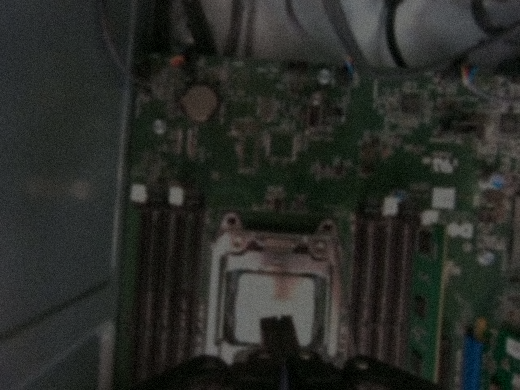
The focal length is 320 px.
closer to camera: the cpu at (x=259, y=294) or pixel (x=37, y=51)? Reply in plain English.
Pixel (x=37, y=51) sits closer.

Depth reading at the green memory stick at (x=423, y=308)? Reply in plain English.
Approximately 17 cm.

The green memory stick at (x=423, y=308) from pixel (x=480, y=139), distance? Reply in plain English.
Just about 10 cm.

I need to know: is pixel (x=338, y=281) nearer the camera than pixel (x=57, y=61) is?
no

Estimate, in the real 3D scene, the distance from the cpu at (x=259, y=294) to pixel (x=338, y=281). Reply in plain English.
approx 5 cm

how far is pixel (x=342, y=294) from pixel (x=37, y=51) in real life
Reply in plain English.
roughly 18 cm

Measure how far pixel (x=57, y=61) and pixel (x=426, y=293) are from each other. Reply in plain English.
roughly 20 cm

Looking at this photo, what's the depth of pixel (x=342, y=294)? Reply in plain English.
The depth is 18 cm.

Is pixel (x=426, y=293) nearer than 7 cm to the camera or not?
no

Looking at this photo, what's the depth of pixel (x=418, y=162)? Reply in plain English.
Roughly 19 cm from the viewpoint.

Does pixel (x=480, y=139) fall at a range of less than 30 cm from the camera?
yes

